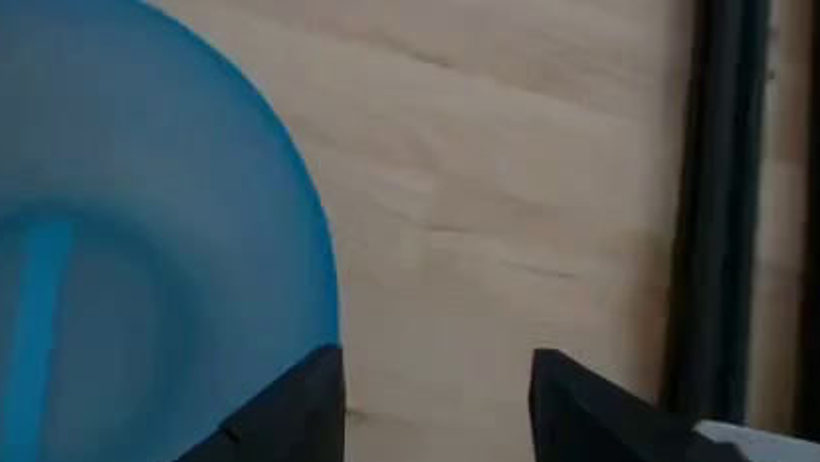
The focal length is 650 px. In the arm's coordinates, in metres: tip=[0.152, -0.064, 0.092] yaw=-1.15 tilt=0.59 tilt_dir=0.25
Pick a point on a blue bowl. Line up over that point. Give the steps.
Blue bowl: at (36, 280)
Spot straight below the gripper: (363, 391)
Offset right in the image: about -0.111 m
Offset up in the image: about 0.036 m
Image right, in the arm's axes = (cos(yaw), sin(yaw)) = (cos(-1.15), sin(-1.15)) = (0.408, -0.913)
Image up, in the arm's axes = (-sin(yaw), cos(yaw)) = (0.913, 0.408)
Move = offset right * image right + offset up * image up = -0.111 * (0.408, -0.913) + 0.036 * (0.913, 0.408) = (-0.012, 0.116) m
Goal = tip + move = (0.152, -0.064) + (-0.012, 0.116) = (0.140, 0.052) m
Length of the move = sqrt((-0.012)^2 + 0.116^2) = 0.117 m
Lined up before the move (within 0.02 m)? 0.117 >= 0.02, so no
